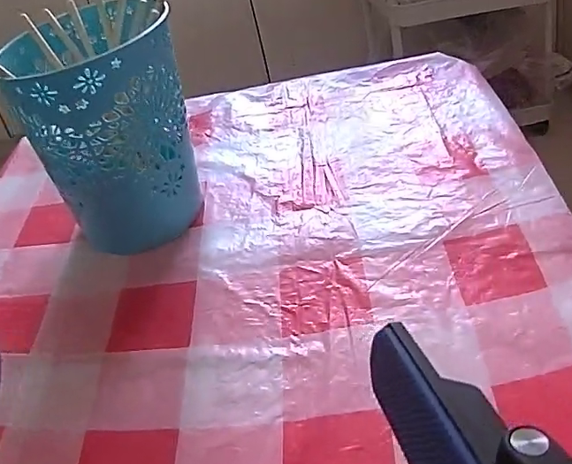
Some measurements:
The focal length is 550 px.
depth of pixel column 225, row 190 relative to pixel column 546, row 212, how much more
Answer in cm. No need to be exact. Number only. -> 9
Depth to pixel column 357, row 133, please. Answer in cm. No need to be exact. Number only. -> 46
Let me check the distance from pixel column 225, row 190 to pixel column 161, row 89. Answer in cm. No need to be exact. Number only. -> 12
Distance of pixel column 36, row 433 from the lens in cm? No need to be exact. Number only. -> 28
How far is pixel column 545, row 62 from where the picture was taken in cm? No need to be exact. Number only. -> 101
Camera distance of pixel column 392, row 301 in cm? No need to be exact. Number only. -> 32
